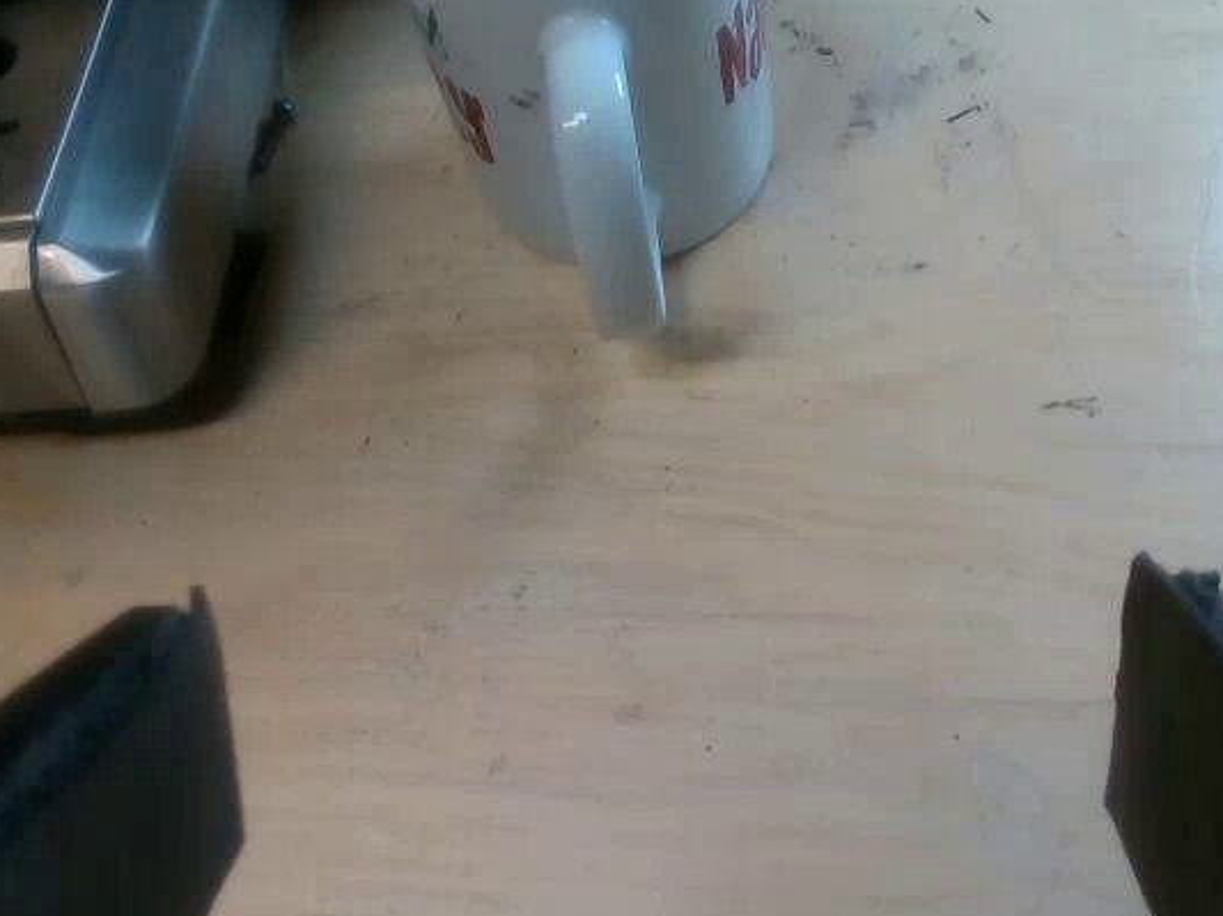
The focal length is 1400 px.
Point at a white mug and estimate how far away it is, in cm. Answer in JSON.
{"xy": [579, 26], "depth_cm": 28.7}
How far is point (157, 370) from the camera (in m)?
0.33
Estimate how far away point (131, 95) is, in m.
0.34
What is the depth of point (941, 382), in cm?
32.8
